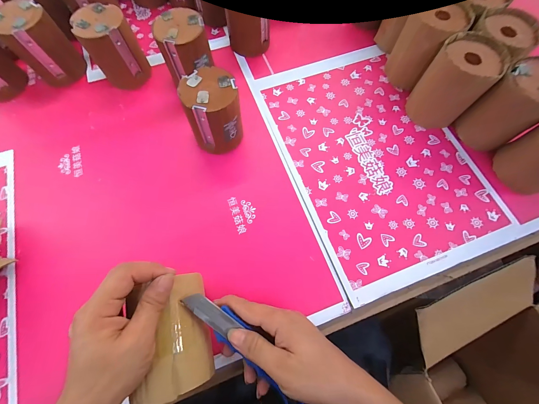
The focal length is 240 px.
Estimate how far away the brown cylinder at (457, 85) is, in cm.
38.0
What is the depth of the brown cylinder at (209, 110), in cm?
36.5
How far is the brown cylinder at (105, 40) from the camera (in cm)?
41.2
